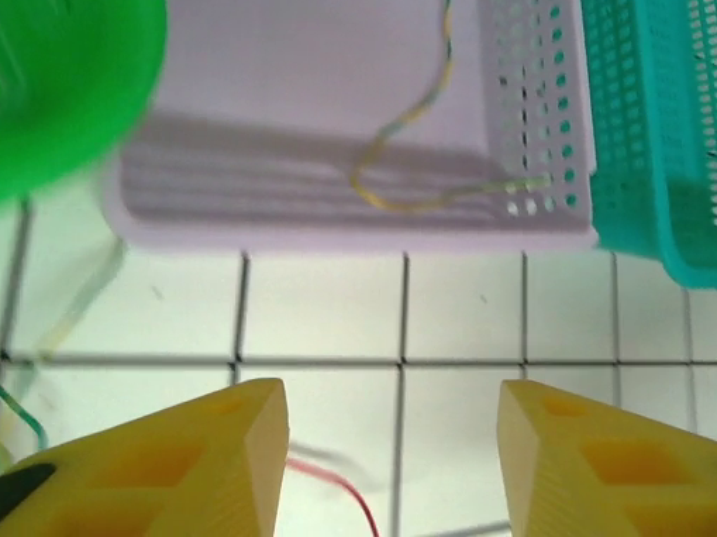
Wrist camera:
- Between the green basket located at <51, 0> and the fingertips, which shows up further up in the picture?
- the green basket located at <51, 0>
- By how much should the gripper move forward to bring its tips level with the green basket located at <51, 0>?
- 18.5 cm
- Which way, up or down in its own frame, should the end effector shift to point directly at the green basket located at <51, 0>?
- up
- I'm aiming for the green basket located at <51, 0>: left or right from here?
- left
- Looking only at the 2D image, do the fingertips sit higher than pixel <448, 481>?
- yes
